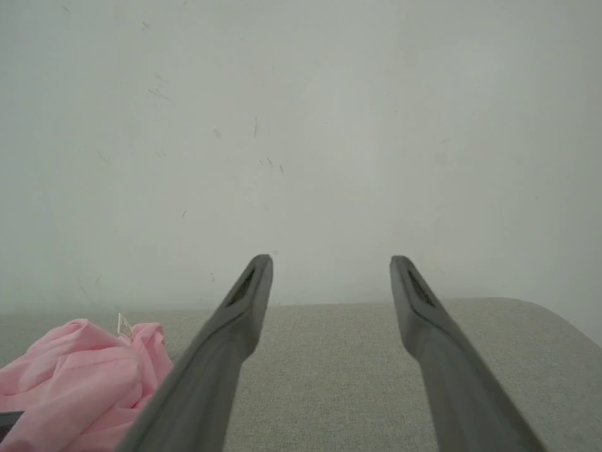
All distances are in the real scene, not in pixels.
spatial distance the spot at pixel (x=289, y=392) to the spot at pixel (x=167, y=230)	40 centimetres
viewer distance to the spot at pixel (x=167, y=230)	58 centimetres
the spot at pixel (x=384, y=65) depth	46 centimetres
